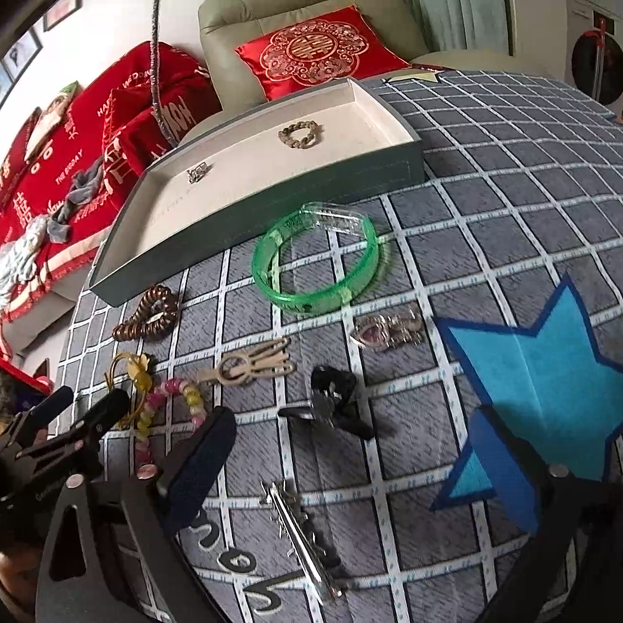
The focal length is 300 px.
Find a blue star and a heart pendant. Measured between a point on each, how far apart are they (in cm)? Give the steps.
Blue star: pixel (541, 378), depth ≈ 11.4 cm
Heart pendant: pixel (386, 331), depth ≈ 13.8 cm
Offset in the image plane ≈ 7.4 cm
Depth offset = 13.8 - 11.4 = 2.4 cm
Distance = √(offset in the image plane² + depth offset²) = √(7.4² + 2.4²) = 7.8 cm
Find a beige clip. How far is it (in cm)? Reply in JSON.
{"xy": [248, 367], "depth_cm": 14.5}
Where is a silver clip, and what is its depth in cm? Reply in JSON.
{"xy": [301, 541], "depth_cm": 9.9}
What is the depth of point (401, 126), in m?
0.180
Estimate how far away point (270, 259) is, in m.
0.177
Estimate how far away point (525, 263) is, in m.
0.141
